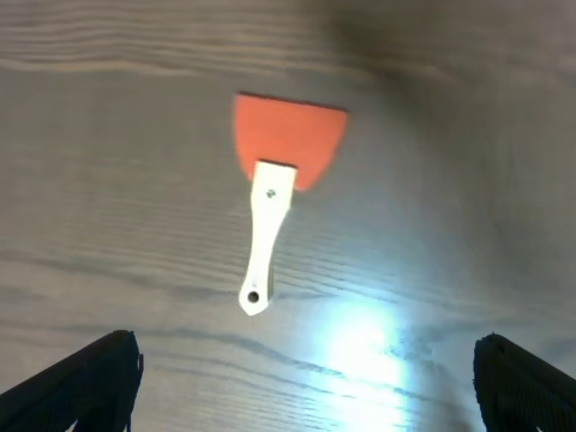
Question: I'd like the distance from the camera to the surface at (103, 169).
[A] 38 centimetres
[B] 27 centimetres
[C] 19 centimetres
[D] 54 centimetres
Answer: [A] 38 centimetres

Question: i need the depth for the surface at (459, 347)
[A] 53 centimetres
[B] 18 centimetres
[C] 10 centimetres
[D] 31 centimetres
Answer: [D] 31 centimetres

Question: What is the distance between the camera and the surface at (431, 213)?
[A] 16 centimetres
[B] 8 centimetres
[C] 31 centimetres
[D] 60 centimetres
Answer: [C] 31 centimetres

